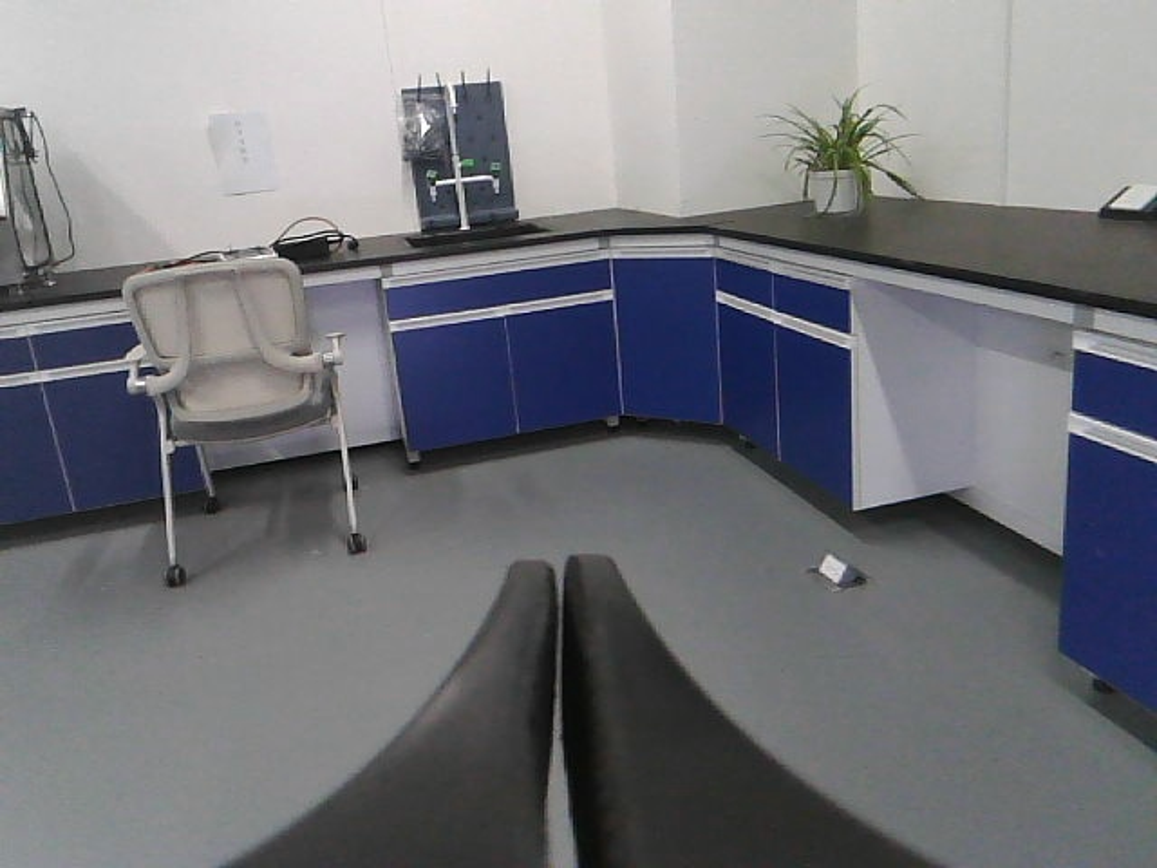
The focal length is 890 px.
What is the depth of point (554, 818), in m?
1.40
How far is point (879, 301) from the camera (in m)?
2.14
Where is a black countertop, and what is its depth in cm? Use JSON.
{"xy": [975, 235], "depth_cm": 204.5}
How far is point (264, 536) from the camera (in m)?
2.68
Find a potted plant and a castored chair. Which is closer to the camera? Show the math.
Potted plant: pixel (834, 154), depth: about 271.1 cm
Castored chair: pixel (234, 353), depth: about 230.8 cm
Depths: 230.8 < 271.1
Closer to the camera: castored chair
